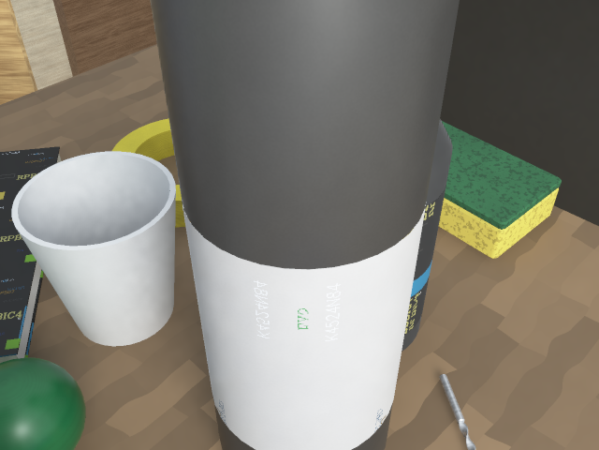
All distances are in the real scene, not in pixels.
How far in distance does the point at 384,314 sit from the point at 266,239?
6.0 centimetres

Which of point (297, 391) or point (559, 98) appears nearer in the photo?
point (297, 391)

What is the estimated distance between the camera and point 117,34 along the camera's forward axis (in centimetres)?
199.3

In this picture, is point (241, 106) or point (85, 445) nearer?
point (241, 106)

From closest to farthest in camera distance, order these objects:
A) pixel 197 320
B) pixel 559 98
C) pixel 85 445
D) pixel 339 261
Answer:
1. pixel 339 261
2. pixel 85 445
3. pixel 197 320
4. pixel 559 98

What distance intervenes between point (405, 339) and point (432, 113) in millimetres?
202

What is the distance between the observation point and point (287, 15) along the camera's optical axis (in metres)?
0.142

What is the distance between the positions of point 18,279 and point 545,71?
22.29 inches

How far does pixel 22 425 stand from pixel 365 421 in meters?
0.148

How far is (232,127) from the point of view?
6.50 inches

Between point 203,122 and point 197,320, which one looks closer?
point 203,122

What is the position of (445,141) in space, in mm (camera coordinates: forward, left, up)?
(288, -67, 39)

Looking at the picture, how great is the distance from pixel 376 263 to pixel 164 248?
0.165m

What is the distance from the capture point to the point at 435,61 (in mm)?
166

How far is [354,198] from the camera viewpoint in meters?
0.178

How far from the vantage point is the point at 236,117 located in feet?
0.534

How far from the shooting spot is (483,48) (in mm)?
718

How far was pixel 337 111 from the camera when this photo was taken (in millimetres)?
158

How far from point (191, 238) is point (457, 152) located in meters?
0.291

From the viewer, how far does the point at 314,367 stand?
0.740 ft

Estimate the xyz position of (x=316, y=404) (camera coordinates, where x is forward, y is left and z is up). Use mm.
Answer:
(241, -7, -69)

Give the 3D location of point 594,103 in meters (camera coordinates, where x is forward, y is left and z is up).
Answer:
(0.658, -0.311, 0.128)

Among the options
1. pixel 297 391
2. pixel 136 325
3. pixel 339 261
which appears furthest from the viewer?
pixel 136 325
